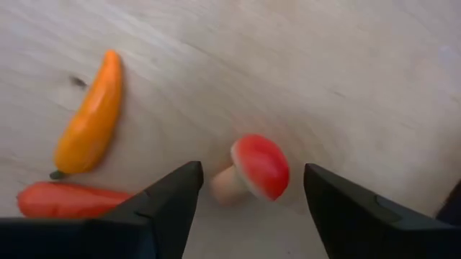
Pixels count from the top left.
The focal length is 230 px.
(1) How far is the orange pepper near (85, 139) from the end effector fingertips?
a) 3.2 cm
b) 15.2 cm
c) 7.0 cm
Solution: c)
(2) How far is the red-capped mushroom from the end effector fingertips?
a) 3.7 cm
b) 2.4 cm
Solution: b)
